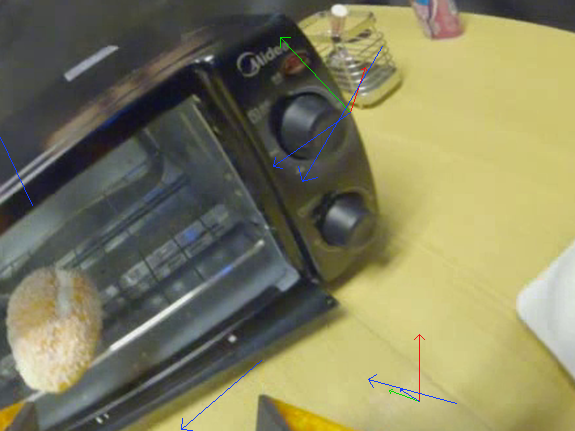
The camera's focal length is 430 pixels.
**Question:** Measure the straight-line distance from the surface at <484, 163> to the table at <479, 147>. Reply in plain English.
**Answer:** roughly 1.0 in

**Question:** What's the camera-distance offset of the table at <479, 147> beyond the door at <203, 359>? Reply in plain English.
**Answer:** 4.8 in, approximately.

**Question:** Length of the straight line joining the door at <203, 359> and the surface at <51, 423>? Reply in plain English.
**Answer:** They're about 4.4 in apart.

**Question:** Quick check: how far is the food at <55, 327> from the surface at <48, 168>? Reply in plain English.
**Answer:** About 3.8 in.

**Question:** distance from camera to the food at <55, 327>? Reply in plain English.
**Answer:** About 7.2 in.

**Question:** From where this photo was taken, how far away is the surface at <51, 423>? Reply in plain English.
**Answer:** It's about 8.3 in away.

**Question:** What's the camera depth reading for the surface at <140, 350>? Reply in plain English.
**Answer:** Somewhere near 9.5 in.

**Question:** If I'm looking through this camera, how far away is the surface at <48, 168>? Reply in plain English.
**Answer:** Roughly 5.8 in from the viewpoint.

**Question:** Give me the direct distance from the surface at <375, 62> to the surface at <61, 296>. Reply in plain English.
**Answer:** roughly 16.0 in

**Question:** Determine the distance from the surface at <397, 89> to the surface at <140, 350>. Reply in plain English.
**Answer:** 16.7 in

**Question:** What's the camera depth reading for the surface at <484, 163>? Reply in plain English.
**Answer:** About 13.4 in.

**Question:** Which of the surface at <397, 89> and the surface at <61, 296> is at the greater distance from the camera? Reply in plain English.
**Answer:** The more distant is the surface at <397, 89>.

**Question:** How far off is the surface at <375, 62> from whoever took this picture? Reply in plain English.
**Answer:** Somewhere near 17.3 in.

